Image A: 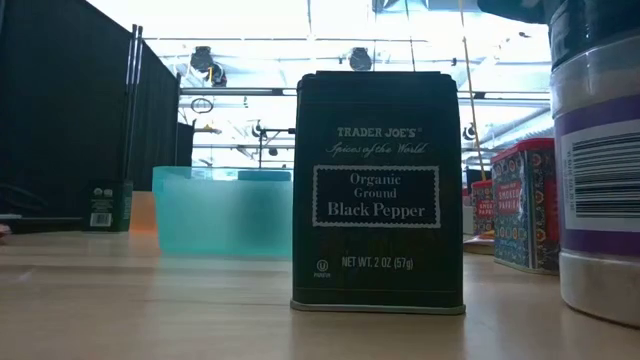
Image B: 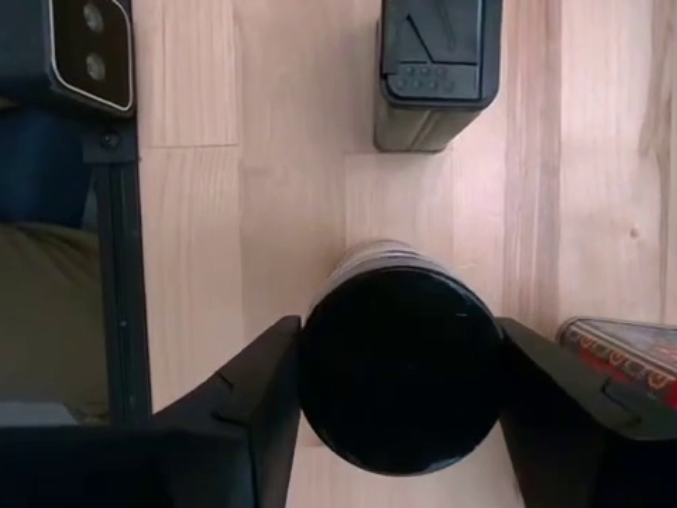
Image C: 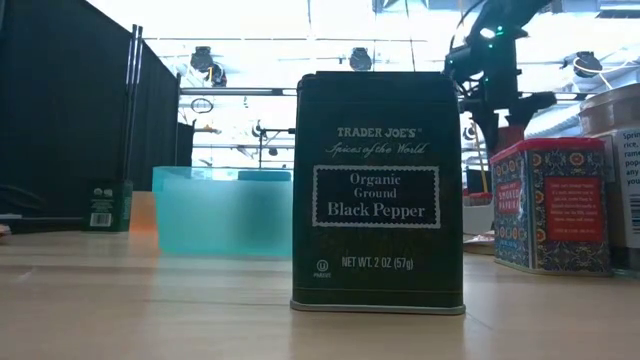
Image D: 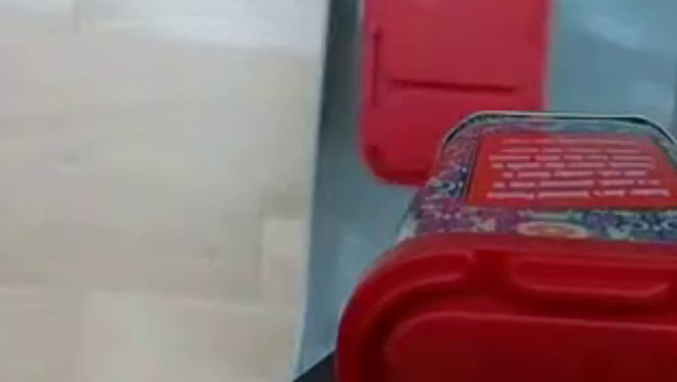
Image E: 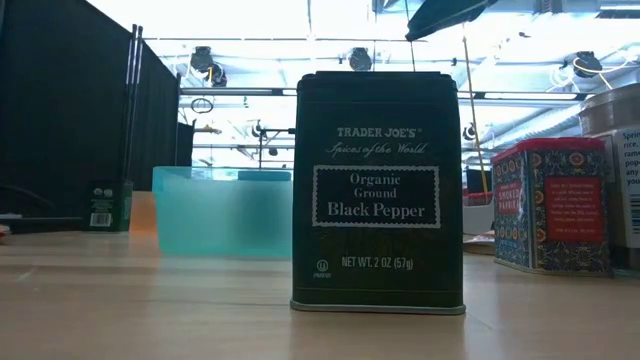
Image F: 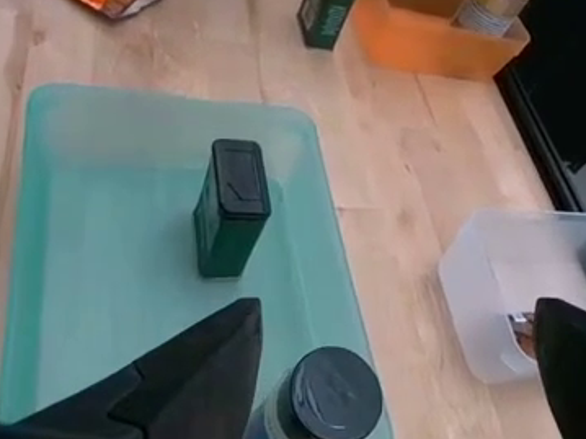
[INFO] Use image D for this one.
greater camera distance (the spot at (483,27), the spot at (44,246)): The spot at (44,246).
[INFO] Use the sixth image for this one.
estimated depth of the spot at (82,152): 386mm.
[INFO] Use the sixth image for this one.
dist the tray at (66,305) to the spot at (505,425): 312mm.
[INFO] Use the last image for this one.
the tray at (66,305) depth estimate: 335mm.
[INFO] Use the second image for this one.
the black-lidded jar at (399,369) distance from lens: 89mm.
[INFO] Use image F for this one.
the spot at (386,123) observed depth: 521mm.
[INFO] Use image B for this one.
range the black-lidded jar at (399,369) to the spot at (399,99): 69mm.
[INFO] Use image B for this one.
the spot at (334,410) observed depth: 91mm.
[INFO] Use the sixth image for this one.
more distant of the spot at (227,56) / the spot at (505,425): The spot at (227,56).
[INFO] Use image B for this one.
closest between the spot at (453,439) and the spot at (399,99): The spot at (453,439).
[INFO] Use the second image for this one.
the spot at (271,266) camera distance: 204mm.
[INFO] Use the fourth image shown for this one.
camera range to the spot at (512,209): 73mm.
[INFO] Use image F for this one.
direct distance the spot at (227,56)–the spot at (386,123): 165mm.
